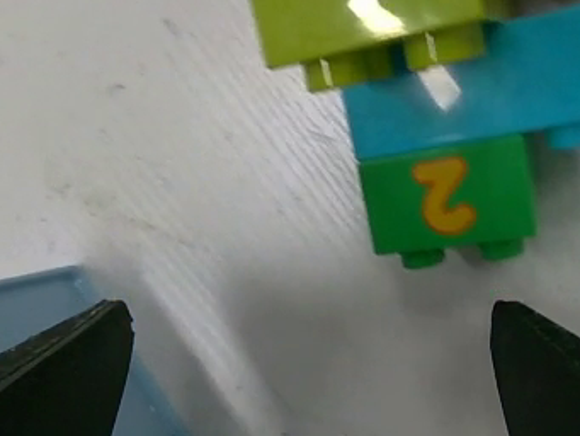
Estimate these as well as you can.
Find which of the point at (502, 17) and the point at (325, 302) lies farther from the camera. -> The point at (325, 302)
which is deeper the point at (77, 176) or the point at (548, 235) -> The point at (77, 176)
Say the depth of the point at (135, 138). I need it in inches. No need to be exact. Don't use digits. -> Seven inches
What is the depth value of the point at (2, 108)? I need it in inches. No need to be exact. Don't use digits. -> Eight inches
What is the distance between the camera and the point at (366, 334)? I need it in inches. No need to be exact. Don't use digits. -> Six inches
